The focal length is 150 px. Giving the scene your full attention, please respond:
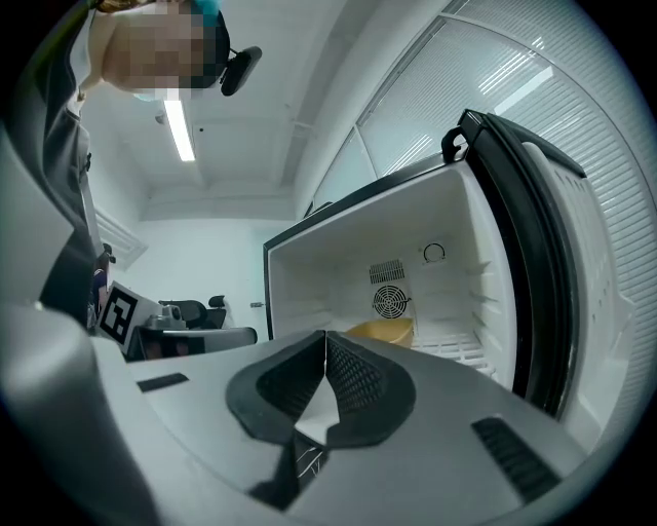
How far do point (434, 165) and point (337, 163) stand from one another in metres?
1.51

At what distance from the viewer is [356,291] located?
426mm

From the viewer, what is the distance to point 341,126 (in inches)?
48.70

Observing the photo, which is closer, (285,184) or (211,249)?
(211,249)

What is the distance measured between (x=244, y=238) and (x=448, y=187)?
8.899 ft

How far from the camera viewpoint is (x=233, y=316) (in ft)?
6.61

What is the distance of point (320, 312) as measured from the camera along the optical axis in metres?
0.42

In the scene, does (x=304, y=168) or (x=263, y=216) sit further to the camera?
(x=263, y=216)

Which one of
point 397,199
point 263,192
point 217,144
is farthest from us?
point 263,192

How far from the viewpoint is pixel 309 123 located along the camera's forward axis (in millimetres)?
1798

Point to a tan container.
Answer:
(384, 331)

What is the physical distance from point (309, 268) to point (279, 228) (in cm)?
245.4

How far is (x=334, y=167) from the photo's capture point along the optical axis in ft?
4.78

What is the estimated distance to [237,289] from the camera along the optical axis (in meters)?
2.14

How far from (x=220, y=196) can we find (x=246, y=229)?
0.85 metres

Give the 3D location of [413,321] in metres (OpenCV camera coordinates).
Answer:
(0.189, 0.138, 0.307)

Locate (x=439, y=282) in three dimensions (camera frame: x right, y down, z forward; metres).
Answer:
(0.244, 0.050, 0.295)

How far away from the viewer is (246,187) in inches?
102.39
